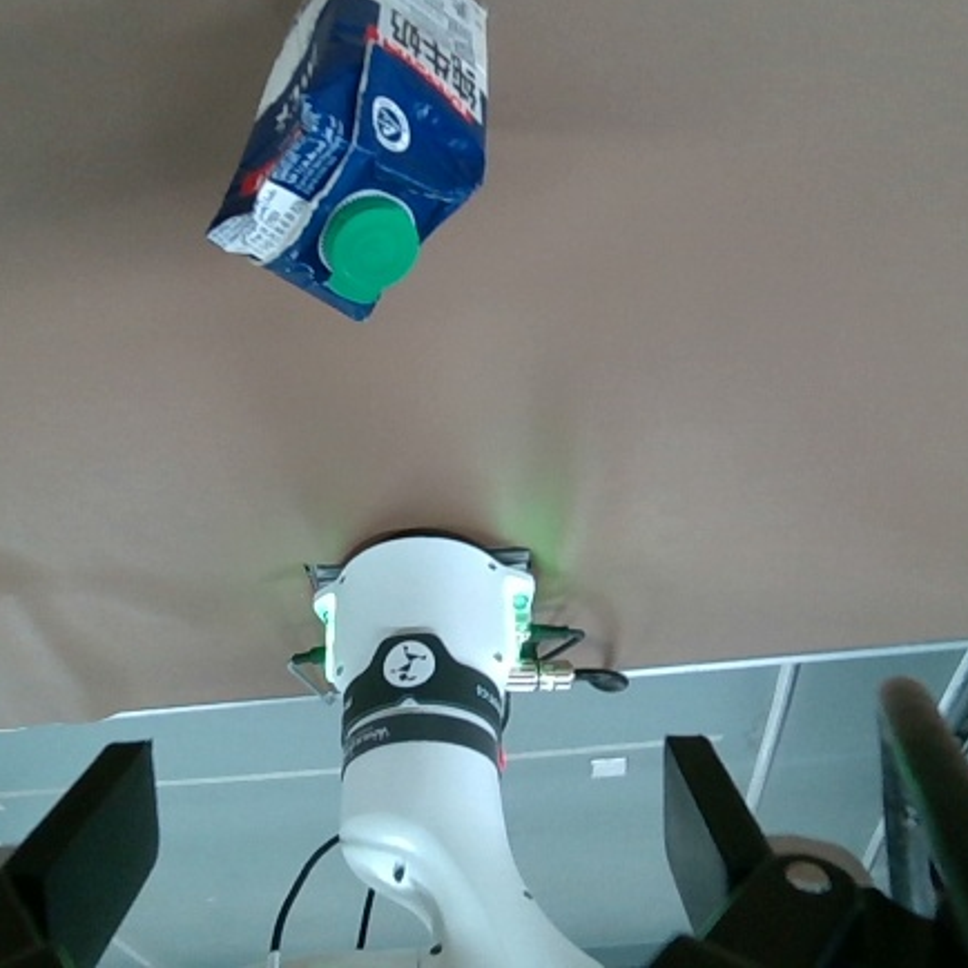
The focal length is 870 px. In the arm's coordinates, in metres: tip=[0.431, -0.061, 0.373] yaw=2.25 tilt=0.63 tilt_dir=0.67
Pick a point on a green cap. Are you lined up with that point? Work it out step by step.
Green cap: at (369, 242)
Spot straight below the gripper: (429, 244)
Offset right in the image ≈ -0.020 m
Offset up in the image ≈ 0.009 m
Image right, in the arm's axes = (cos(yaw), sin(yaw)) = (cos(2.25), sin(2.25)) = (-0.628, 0.778)
Image up, in the arm's axes = (-sin(yaw), cos(yaw)) = (-0.778, -0.628)
Move = offset right × image right + offset up × image up = -0.020 × (-0.628, 0.778) + 0.009 × (-0.778, -0.628) = (0.006, -0.021) m
New position = tip + move = (0.431, -0.061) + (0.006, -0.021) = (0.437, -0.082) m
Length of the move = √(0.006² + (-0.021)²) = 0.022 m
Lined up (within 0.02 m)? 0.022 ≥ 0.02, so no
